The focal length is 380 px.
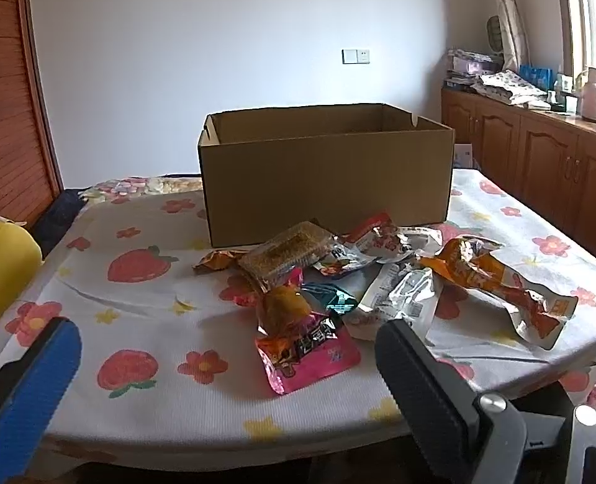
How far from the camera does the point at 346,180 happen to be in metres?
0.417

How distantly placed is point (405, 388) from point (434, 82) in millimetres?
2422

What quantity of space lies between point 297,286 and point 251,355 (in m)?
0.075

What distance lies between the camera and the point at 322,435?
21.9 cm

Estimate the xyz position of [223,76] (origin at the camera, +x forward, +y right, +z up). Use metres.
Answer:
(1.919, -0.384, 0.904)

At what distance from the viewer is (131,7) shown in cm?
162.7

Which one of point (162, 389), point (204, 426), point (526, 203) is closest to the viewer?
point (204, 426)

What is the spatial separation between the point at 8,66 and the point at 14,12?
7.72 inches

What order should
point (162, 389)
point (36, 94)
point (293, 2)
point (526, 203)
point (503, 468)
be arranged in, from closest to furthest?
1. point (503, 468)
2. point (162, 389)
3. point (36, 94)
4. point (526, 203)
5. point (293, 2)

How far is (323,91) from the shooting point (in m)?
2.053

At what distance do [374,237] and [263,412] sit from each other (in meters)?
0.248

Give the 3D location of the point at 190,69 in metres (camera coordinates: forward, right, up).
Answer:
(1.865, -0.563, 0.939)

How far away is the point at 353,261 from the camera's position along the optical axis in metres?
0.377

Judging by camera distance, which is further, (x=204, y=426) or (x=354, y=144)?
(x=354, y=144)

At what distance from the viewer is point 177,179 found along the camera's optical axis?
53.98 inches

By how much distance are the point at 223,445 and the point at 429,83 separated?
7.783ft

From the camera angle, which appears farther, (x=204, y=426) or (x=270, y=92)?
(x=270, y=92)

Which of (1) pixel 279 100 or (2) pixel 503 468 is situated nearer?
(2) pixel 503 468

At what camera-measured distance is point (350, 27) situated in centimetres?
190.4

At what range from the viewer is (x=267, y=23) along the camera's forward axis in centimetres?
182.2

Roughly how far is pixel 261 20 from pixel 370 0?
25.82 inches

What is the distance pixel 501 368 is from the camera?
0.251 meters

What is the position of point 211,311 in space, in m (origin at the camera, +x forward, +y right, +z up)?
(0.325, -0.075, -0.062)
